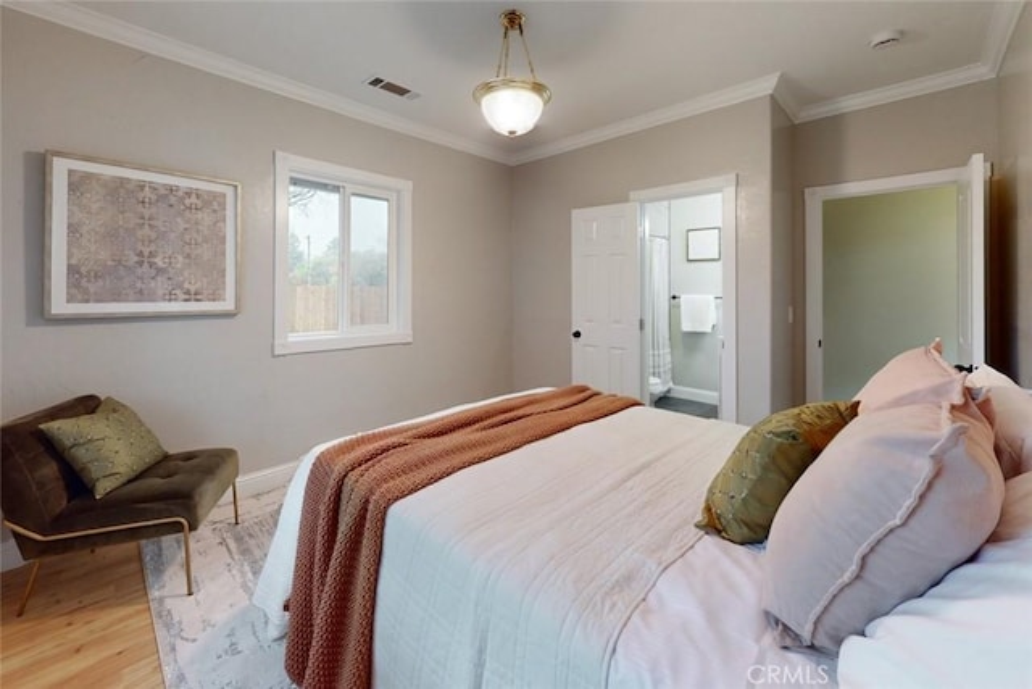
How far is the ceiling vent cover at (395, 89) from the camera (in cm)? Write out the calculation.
Edges: (369, 79), (416, 97)
Real size: about 34.5 cm
Apparent size = sqrt((416 - 369)^2 + (97 - 79)^2) = 50 px
Focal length: about 470 px
Depth = focal length * real size / apparent size = 470 * 34.5 / 50 = 324.3 cm
